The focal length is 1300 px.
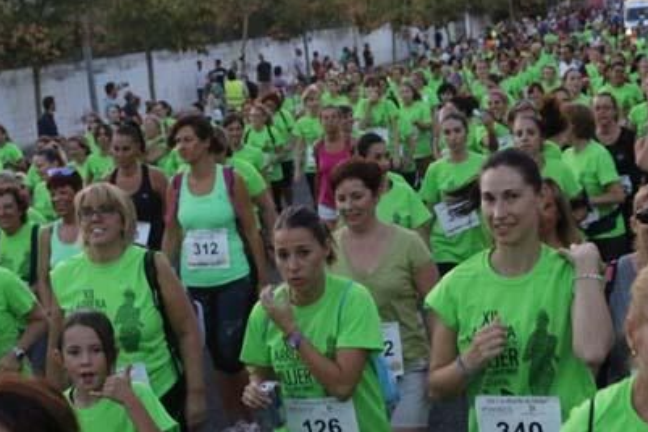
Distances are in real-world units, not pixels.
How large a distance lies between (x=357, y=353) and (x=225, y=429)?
4476 mm

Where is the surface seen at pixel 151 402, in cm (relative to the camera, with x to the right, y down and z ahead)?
(-64, 69, 483)

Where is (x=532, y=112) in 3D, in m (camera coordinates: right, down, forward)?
(1.40, -0.69, 8.72)

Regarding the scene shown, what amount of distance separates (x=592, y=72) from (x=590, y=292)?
1677cm

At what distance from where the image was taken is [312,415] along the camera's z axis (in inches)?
193

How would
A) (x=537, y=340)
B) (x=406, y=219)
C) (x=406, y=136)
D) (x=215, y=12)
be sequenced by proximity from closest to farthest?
(x=537, y=340) → (x=406, y=219) → (x=406, y=136) → (x=215, y=12)

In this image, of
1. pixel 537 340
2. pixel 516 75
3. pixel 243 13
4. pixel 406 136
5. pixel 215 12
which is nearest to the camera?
pixel 537 340

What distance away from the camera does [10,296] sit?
647cm

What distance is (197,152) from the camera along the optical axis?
831cm

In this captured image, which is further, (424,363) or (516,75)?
(516,75)

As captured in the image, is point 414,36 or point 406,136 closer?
point 406,136

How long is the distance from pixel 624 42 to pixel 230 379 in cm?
2806

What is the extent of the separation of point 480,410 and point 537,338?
311mm

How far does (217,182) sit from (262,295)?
3.28 metres

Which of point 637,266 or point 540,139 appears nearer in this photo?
point 637,266

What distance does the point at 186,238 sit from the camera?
826 centimetres

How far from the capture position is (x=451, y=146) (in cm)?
981

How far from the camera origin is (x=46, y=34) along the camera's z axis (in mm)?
29305

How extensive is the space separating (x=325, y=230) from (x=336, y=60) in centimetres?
6139

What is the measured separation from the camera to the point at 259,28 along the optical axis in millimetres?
55655

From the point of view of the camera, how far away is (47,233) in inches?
315

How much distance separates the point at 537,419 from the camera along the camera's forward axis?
14.1 feet

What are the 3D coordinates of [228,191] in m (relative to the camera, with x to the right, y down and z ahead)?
(-0.60, -0.15, 8.29)
